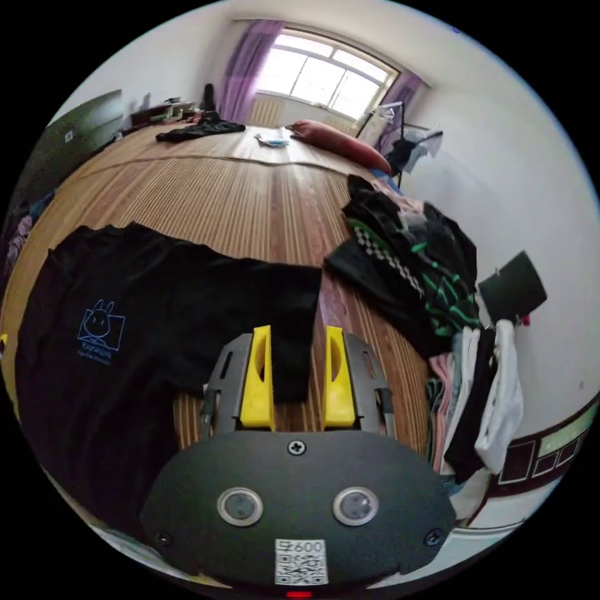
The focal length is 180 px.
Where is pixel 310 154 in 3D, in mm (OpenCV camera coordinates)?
(43, -731, 656)

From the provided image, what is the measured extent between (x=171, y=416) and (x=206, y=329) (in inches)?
5.21

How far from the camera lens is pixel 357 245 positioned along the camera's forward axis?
37.0 centimetres

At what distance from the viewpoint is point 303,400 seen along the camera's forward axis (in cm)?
22.1

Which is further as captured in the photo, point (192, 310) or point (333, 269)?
point (333, 269)

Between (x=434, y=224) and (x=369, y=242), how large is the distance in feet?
0.868

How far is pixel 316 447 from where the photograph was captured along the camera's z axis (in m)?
0.043

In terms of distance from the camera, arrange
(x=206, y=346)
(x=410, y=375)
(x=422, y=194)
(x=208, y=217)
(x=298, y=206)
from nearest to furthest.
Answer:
1. (x=206, y=346)
2. (x=410, y=375)
3. (x=208, y=217)
4. (x=298, y=206)
5. (x=422, y=194)

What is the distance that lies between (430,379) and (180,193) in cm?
74.7

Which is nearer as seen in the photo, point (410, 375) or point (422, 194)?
point (410, 375)

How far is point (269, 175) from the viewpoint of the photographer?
49.4cm

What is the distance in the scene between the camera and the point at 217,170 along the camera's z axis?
44.1 centimetres

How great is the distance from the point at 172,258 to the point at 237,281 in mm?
136

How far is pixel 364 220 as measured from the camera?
0.396 metres

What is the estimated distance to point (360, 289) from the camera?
12.42 inches

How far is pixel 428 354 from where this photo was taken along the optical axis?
1.044ft

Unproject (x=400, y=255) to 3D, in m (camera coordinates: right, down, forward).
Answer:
(0.236, -0.123, 0.368)

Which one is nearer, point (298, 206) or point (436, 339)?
point (436, 339)

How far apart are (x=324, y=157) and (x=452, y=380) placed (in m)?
0.984

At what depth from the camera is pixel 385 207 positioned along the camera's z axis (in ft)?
1.396

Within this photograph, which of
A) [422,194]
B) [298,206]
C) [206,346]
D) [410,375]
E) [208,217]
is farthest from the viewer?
[422,194]

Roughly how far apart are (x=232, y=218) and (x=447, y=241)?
59.2 cm

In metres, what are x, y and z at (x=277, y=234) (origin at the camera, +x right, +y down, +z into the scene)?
(-0.053, -0.161, 0.365)
